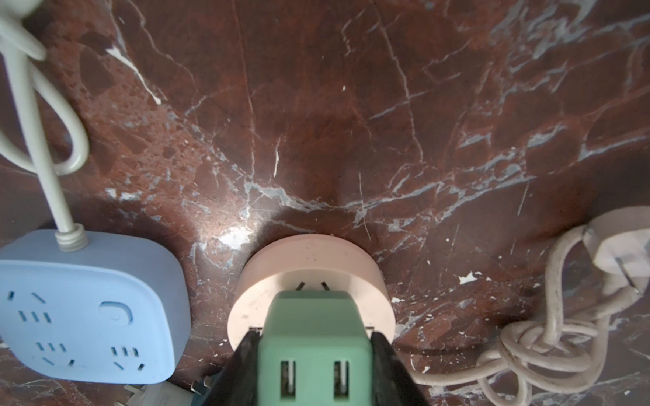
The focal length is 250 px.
Operator: What's the camera depth reading for the spot at pixel x=72, y=59? Round it.
Robot: 10 cm
Operator: Estimate the camera's range to the mint-green plug at pixel x=313, y=356. Round it.
Robot: 8 cm
Operator: Which of the two, the spot at pixel x=476, y=296 or the spot at pixel x=193, y=218, is further from the camera?
Robot: The spot at pixel x=476, y=296
Operator: The spot at pixel x=578, y=280 — depth? Round it.
Robot: 19 cm
